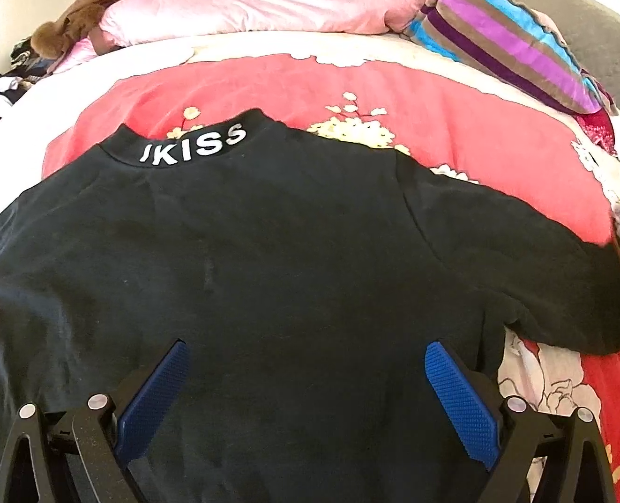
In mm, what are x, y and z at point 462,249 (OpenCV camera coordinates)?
(104, -2, 178)

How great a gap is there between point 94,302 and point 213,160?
0.139m

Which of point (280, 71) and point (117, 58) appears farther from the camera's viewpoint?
point (117, 58)

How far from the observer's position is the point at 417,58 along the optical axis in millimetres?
484

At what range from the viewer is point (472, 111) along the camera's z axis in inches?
12.61

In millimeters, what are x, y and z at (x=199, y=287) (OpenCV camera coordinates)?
(-61, 19, 151)

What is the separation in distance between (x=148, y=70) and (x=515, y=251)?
0.604 metres

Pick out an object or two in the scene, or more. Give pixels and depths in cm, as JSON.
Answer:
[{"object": "black sweatshirt", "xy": [259, 265], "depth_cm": 16.2}]

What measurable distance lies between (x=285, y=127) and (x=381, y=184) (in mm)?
98

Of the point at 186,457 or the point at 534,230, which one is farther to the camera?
the point at 534,230

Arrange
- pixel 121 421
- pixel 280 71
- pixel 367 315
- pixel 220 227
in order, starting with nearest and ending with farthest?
1. pixel 121 421
2. pixel 367 315
3. pixel 220 227
4. pixel 280 71

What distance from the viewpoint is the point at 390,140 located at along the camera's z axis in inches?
10.36

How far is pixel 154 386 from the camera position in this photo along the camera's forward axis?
76mm

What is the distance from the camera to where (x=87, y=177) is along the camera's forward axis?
191 mm

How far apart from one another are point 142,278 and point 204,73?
316 mm

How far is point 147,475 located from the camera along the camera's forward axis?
92 millimetres

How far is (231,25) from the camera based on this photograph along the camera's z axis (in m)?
0.505

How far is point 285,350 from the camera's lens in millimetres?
137
